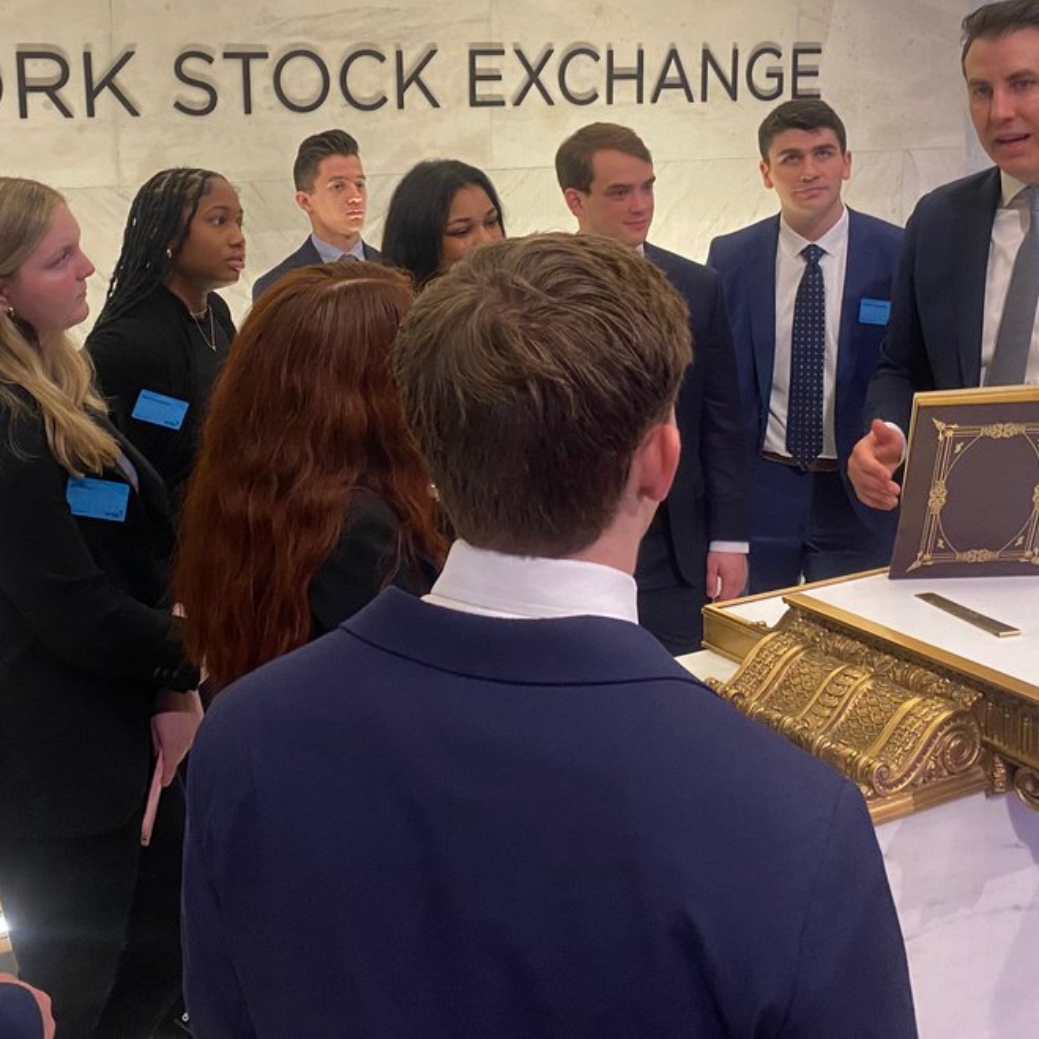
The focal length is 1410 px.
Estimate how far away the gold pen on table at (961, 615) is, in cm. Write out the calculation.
Endpoints: (917, 593), (1015, 636)
Actual size: about 14.4 cm
Apparent size = sqrt((1015 - 917)^2 + (636 - 593)^2) = 107 px
Distance = focal length * actual size / apparent size = 1410 * 14.4 / 107 = 189.8 cm
